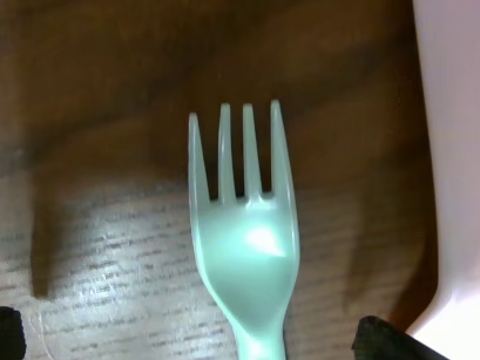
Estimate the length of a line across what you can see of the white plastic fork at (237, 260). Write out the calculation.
True size: about 2.6 cm
Edge pixels: (198, 265), (298, 254)
Size in the image = sqrt((298 - 198)^2 + (265 - 254)^2) = 101 px
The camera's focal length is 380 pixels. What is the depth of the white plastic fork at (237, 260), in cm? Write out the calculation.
Distance from the camera = focal length * true size / size in the image = 380 * 2.6 / 101 = 9.8 cm
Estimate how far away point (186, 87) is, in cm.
8.4
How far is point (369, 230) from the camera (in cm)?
9.6
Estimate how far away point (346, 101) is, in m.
0.085
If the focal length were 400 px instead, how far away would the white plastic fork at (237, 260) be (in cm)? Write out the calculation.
Distance from the camera = focal length * true size / size in the image = 400 * 2.6 / 101 = 10.3 cm
